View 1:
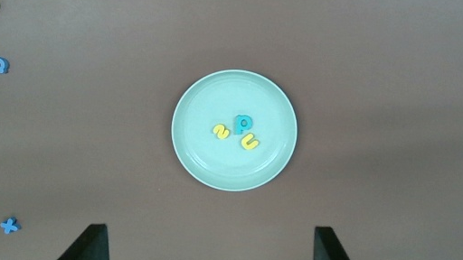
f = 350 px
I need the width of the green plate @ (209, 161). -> 20.1 centimeters
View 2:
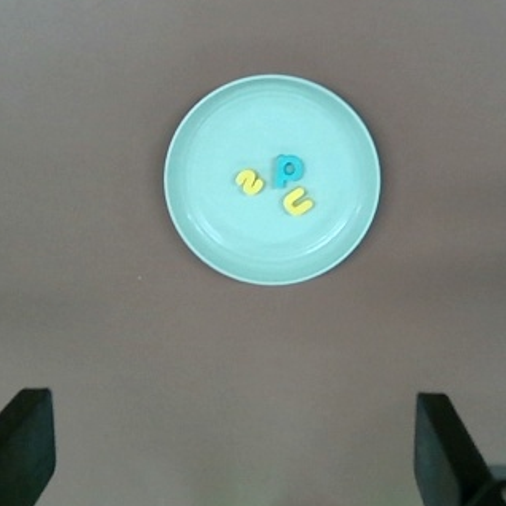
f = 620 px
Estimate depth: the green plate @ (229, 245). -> 59.9 centimeters
